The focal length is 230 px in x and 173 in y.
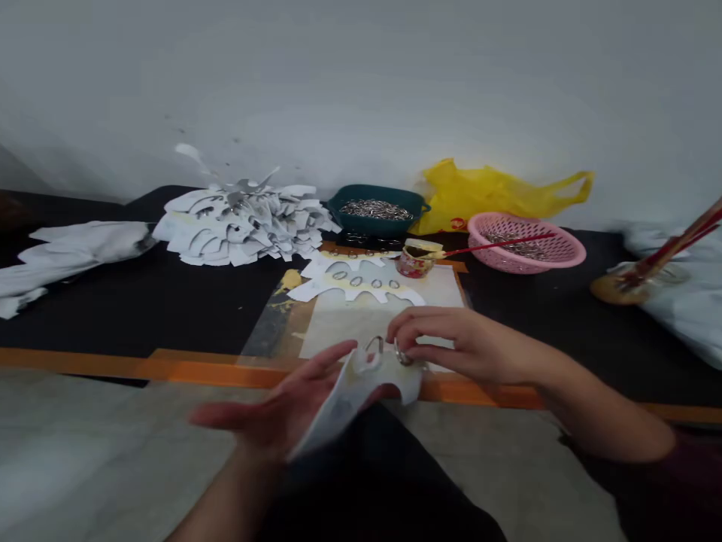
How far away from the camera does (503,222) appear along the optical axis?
0.596 m

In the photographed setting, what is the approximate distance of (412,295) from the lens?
1.397 feet

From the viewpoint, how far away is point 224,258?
0.443m

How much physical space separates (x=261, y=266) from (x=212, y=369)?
3.586ft

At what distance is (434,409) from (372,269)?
0.971m

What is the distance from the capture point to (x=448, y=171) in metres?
0.525

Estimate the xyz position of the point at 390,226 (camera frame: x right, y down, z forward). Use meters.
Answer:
(0.067, -0.136, 0.532)

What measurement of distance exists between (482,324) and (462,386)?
204 millimetres

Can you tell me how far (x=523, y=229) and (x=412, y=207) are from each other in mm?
290

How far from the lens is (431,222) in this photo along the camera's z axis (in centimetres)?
56.9

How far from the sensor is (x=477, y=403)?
0.302m

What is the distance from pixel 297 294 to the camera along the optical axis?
40.4cm

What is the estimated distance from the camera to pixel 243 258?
44.6 cm

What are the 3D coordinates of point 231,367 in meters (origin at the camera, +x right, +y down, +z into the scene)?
(-0.166, 0.165, 0.302)

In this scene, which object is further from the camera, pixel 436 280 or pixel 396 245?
pixel 396 245

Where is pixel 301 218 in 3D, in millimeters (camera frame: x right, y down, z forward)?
(-117, -138, 461)

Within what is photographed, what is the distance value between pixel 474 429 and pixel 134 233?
1.357 m

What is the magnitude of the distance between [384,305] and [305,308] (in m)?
0.134

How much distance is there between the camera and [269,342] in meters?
0.338

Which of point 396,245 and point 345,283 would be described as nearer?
point 345,283
